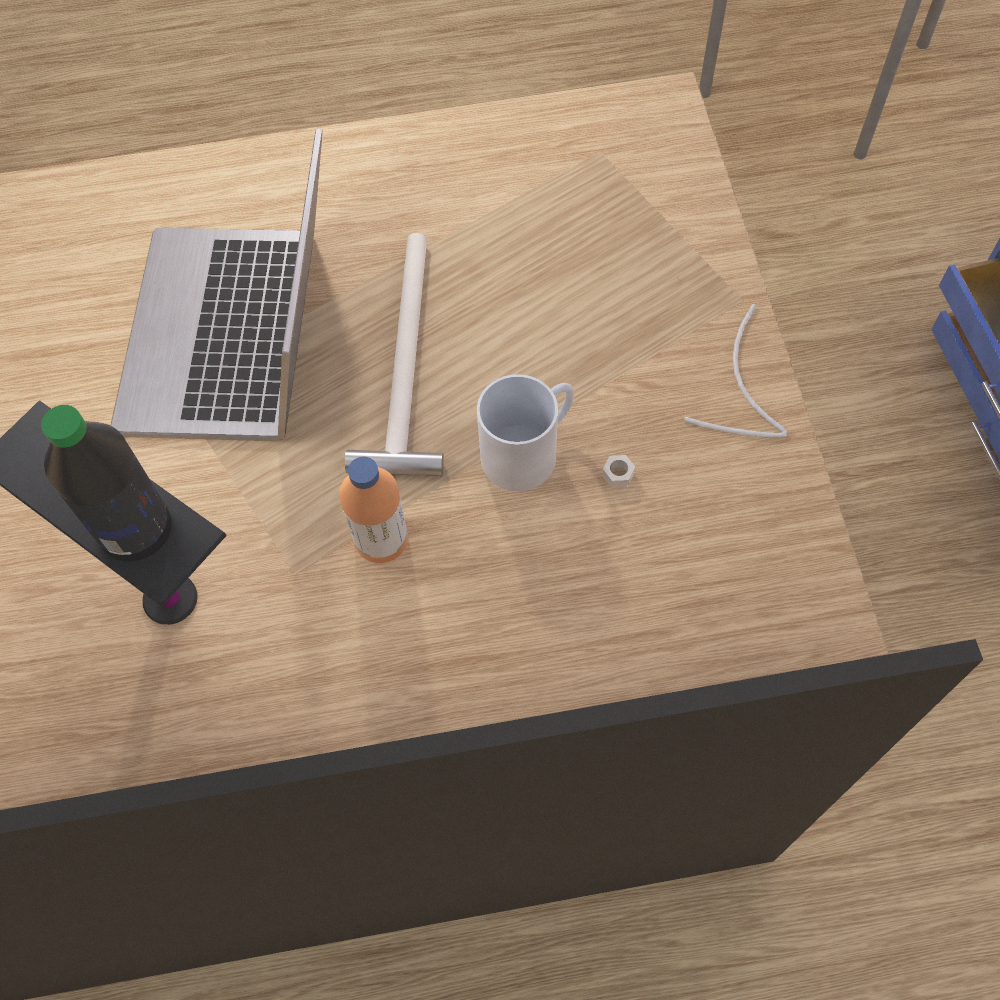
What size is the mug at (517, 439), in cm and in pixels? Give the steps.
True size ≈ 13.3 cm
Edges: (508, 489), (530, 376)
Apparent size = √((530 - 508)² + (489 - 376)²) = 115 px
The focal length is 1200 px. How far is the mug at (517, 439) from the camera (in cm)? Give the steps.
Distance = focal length · true size / apparent size = 1200 · 13.3 / 115 = 138.8 cm
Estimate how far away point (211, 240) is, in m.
1.52
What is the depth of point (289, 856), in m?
1.30
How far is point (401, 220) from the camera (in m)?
1.54
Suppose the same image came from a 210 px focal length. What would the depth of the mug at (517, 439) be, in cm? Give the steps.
Distance = focal length · true size / apparent size = 210 · 13.3 / 115 = 24.3 cm
